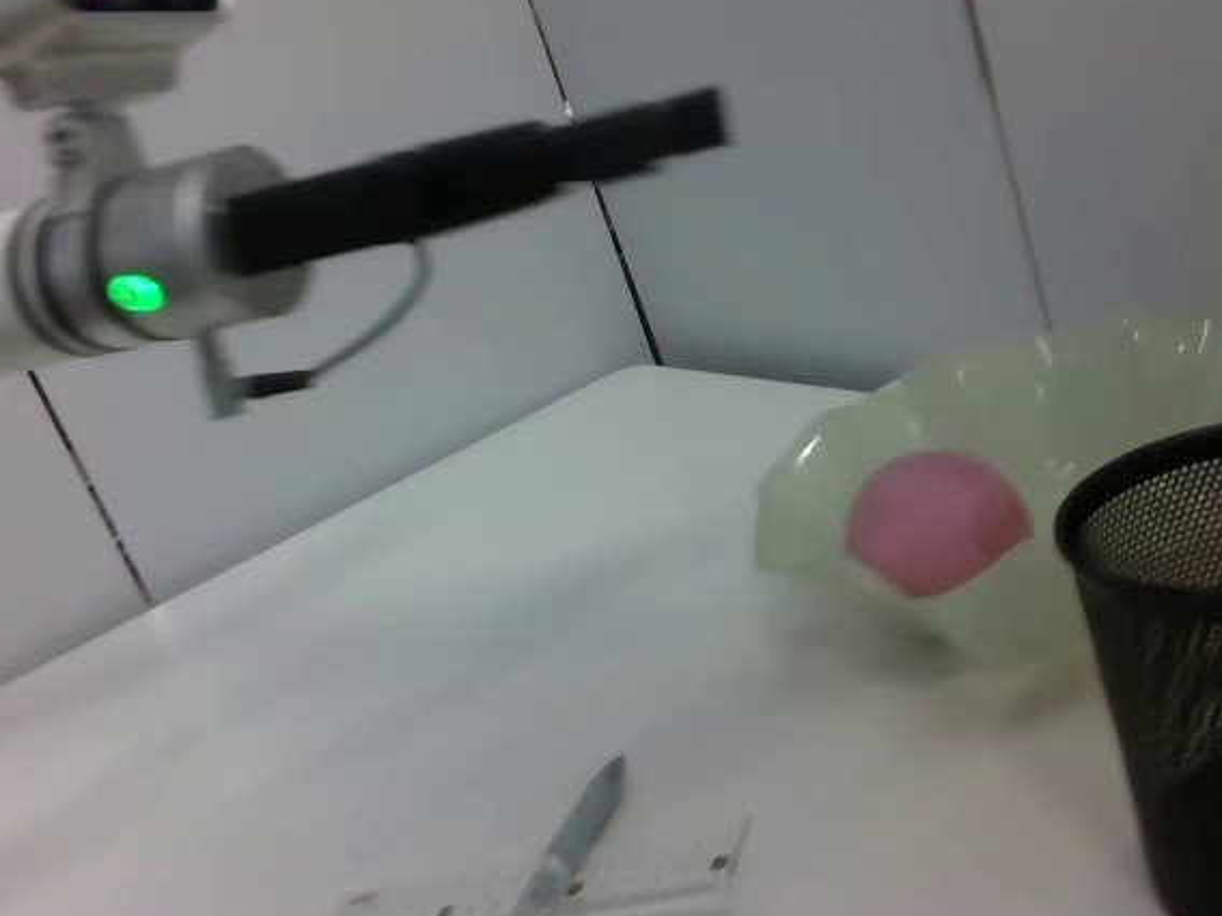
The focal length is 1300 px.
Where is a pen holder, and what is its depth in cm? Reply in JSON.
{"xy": [1177, 636], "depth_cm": 27.6}
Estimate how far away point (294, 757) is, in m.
0.572
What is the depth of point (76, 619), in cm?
81.9
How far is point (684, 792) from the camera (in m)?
0.448
